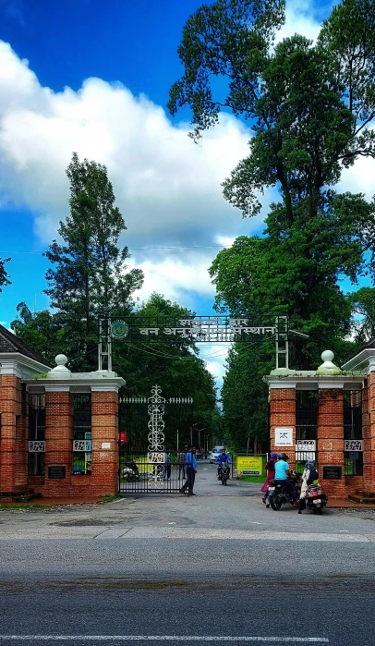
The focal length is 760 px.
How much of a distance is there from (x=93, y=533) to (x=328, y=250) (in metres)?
21.0

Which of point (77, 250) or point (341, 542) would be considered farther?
point (77, 250)

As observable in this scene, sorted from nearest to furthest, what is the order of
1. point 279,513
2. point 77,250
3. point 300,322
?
point 279,513 < point 300,322 < point 77,250

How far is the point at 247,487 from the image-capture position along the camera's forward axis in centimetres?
3381

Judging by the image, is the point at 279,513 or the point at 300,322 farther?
the point at 300,322

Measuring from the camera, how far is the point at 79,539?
1366cm

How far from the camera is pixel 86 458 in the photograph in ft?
81.8

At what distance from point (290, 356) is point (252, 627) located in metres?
28.0

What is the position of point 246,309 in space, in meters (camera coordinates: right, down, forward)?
(3.60, -0.85, 46.79)

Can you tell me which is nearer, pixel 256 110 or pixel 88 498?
pixel 88 498

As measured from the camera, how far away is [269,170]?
1403 inches

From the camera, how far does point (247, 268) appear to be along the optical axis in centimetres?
5114

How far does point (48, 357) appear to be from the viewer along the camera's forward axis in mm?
46203

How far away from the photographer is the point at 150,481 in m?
28.2

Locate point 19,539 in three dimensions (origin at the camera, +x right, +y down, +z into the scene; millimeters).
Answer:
(-3026, 3901, 13898)

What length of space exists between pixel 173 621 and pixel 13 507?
50.6 feet

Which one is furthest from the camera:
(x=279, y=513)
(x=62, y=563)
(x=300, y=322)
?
(x=300, y=322)

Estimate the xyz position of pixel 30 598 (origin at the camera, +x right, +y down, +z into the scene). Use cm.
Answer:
(-166, 291, 816)

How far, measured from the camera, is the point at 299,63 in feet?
109

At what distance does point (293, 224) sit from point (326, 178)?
316 cm

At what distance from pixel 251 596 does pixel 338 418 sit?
654 inches

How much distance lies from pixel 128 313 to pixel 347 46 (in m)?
20.8

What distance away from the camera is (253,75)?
115 ft
